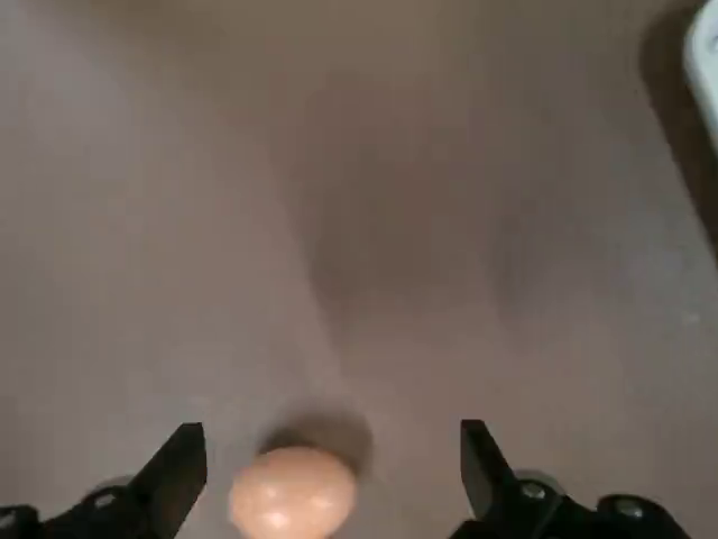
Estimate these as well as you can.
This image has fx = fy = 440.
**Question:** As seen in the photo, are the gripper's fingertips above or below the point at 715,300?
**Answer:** below

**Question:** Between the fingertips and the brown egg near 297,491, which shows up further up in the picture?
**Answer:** the fingertips

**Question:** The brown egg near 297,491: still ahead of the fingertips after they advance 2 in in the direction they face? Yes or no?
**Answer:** no

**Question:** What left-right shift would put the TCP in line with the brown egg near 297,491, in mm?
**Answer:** left 19

